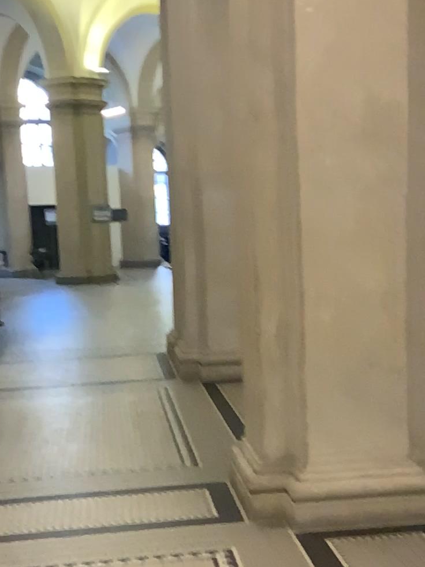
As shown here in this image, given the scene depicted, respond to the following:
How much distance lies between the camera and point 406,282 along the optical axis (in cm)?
446

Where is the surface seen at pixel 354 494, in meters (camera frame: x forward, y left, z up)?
(4.39, -0.69, -1.02)

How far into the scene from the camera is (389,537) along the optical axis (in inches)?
166

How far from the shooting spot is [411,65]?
14.5ft

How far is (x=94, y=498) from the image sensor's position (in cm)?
490

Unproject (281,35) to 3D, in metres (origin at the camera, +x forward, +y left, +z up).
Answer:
(4.36, -0.32, 1.15)

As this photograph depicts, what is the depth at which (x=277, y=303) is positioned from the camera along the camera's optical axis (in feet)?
14.9

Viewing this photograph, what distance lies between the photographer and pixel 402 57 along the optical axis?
4.37 metres

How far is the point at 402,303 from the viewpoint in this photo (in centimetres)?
445

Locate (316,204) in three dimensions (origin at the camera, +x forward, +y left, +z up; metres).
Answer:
(4.32, -0.48, 0.37)

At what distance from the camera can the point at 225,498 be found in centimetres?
482

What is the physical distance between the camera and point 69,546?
4265 millimetres
